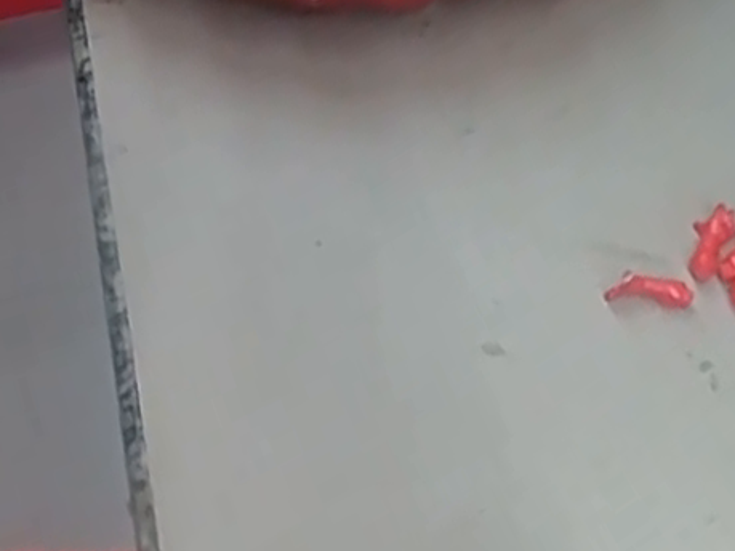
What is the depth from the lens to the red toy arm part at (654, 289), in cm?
29.6
